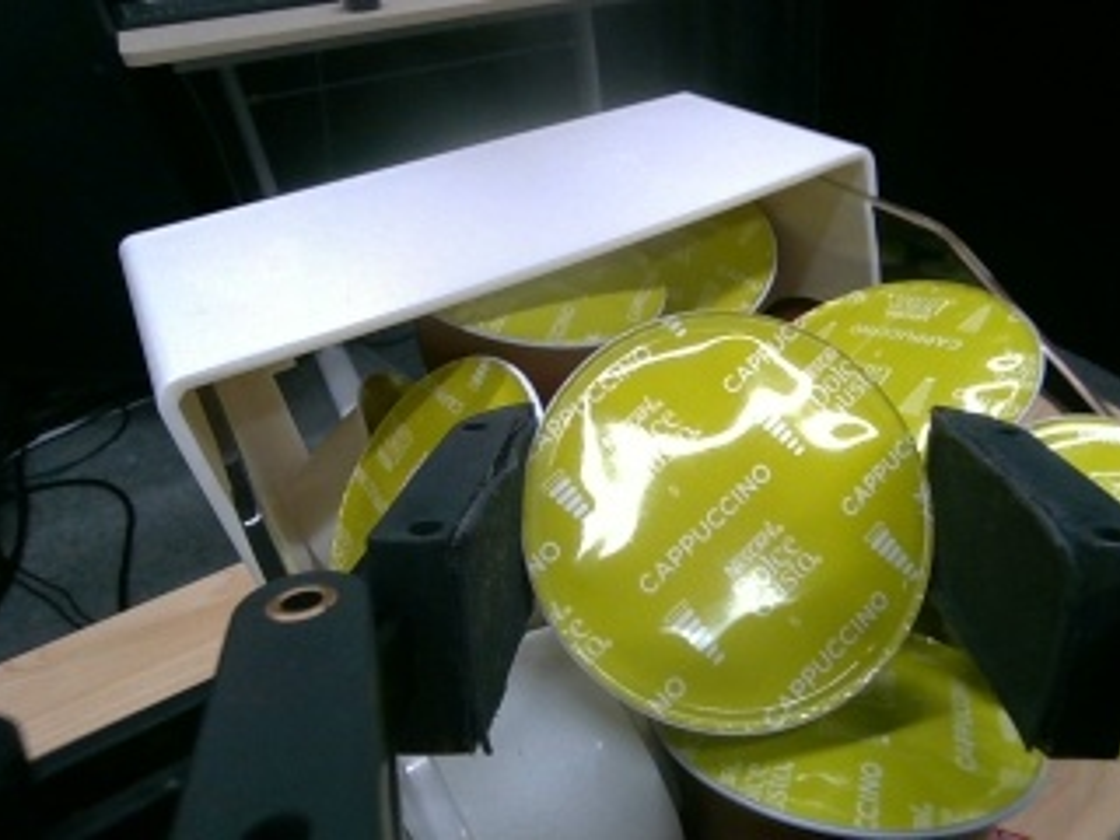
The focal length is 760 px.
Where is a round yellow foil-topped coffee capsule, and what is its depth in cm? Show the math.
Position in the image: (726, 530)
Edge pixels: (726, 313), (726, 733)
Apparent size = 733 - 313 = 420 px
True size ≈ 4.6 cm
Depth = focal length · true size / apparent size = 760 · 4.6 / 420 = 8.3 cm
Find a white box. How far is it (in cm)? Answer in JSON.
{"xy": [295, 271], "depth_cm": 12.8}
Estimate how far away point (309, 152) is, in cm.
164.9
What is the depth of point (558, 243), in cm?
13.1
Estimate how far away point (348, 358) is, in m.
0.143
